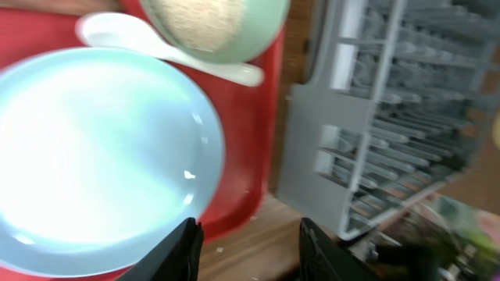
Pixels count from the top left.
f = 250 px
Question: If the gripper and the white spoon at <106, 30> were listed in the camera's left-to-right order, would the white spoon at <106, 30> come last?
Answer: No.

Question: Suppose the gripper grabbed at its current spot and missed the white spoon at <106, 30>; from the camera's view, was the white spoon at <106, 30> to the right or left of the miss?
Answer: Left.

